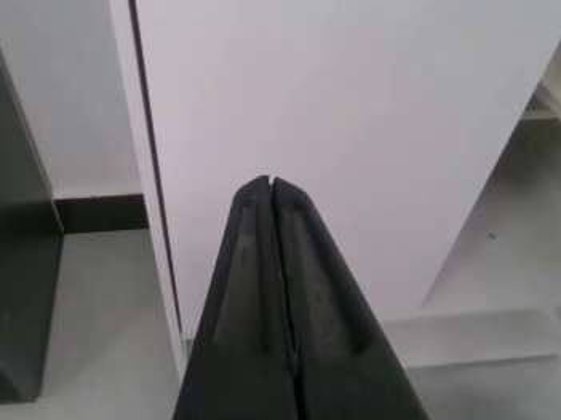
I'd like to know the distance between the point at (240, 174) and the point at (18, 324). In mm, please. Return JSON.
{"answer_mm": 330}

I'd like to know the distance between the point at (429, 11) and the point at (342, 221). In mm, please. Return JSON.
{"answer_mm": 165}

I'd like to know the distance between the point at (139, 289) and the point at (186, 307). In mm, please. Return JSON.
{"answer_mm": 226}

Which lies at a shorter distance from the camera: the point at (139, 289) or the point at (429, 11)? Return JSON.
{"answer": "point at (429, 11)"}

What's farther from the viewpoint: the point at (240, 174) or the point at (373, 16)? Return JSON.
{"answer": "point at (240, 174)"}

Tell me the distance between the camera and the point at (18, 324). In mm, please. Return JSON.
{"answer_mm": 515}

